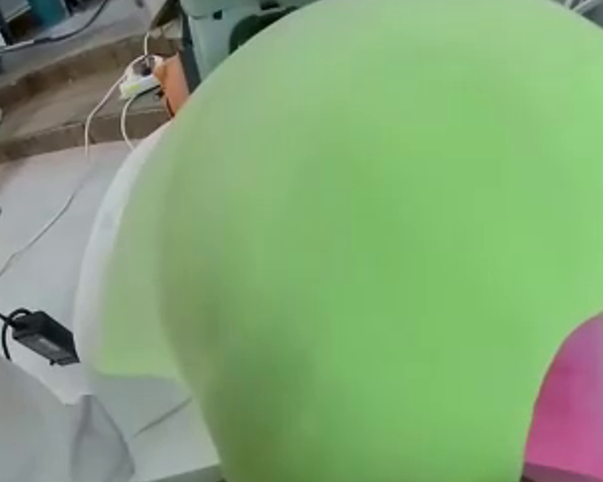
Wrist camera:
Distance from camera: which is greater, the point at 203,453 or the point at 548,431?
point at 203,453
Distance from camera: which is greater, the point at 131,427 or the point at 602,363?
point at 131,427
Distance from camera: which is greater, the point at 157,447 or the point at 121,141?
point at 121,141
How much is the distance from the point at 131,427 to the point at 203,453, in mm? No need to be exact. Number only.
91
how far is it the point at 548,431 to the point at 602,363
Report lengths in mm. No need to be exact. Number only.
70
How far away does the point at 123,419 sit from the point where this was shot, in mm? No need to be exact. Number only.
262
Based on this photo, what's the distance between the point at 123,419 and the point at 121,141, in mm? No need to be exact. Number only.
827
